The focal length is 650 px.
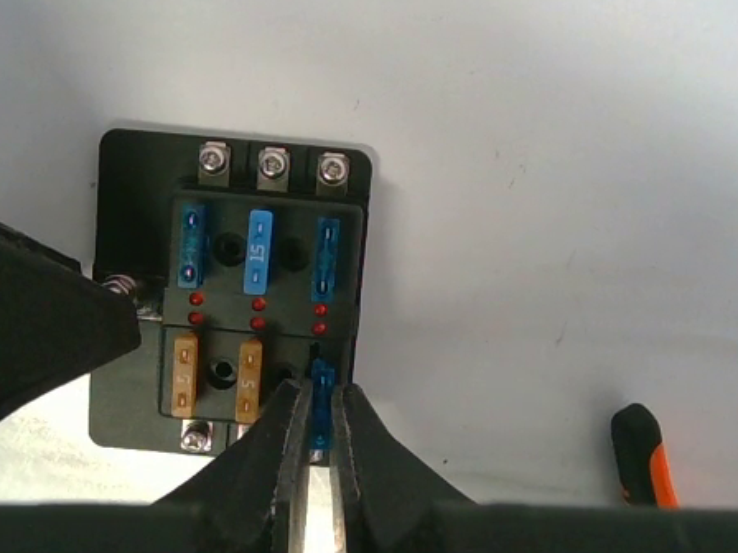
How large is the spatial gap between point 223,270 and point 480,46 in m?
0.09

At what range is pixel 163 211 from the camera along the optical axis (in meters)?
0.17

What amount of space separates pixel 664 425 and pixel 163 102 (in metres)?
0.16

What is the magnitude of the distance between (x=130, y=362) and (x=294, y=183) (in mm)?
64

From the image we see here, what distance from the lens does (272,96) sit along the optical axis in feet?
0.55

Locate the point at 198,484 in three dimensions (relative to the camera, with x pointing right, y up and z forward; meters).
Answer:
(-0.023, -0.028, 0.083)

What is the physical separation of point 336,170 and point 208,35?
48mm

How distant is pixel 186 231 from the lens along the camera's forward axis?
0.511ft

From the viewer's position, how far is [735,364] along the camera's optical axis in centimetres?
18.2

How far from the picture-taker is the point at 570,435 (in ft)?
0.59

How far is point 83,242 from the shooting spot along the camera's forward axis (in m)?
0.17

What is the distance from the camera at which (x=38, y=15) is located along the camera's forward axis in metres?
0.16

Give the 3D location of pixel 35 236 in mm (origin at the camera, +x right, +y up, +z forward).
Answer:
(-89, 11, 168)

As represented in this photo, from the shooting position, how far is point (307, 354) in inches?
6.38

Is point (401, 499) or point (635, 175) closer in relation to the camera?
point (401, 499)

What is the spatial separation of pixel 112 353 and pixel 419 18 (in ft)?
0.37

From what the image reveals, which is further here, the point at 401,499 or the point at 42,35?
the point at 42,35

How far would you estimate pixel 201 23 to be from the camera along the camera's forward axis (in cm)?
16.7

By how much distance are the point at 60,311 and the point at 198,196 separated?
44mm

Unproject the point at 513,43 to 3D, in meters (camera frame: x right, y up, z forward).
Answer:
(0.037, 0.059, 0.172)

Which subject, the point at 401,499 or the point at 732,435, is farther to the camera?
the point at 732,435
